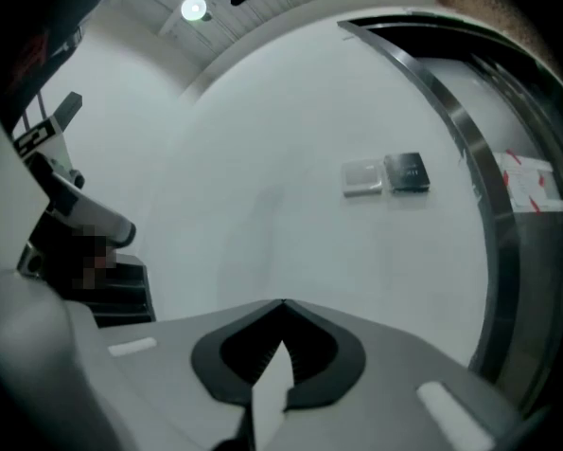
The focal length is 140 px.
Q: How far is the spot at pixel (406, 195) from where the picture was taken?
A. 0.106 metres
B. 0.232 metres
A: B. 0.232 metres
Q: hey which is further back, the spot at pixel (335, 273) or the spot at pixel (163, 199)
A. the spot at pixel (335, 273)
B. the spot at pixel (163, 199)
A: B. the spot at pixel (163, 199)
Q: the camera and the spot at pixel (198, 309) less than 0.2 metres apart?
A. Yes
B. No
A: B. No
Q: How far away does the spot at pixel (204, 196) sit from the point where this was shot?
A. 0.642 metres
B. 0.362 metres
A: A. 0.642 metres
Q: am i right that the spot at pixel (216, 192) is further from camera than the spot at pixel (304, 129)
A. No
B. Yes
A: B. Yes
